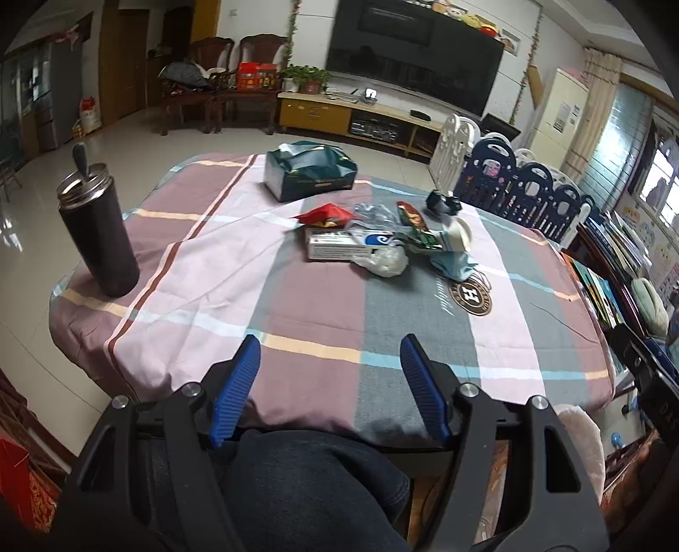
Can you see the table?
yes

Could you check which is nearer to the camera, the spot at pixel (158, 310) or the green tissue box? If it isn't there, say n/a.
the spot at pixel (158, 310)

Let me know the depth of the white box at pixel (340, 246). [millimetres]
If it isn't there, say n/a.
347 millimetres

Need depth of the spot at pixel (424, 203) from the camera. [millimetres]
534 millimetres

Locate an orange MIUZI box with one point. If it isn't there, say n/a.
n/a

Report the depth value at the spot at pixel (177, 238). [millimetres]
337 millimetres

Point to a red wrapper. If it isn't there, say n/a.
(325, 215)

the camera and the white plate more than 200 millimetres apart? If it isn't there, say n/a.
n/a

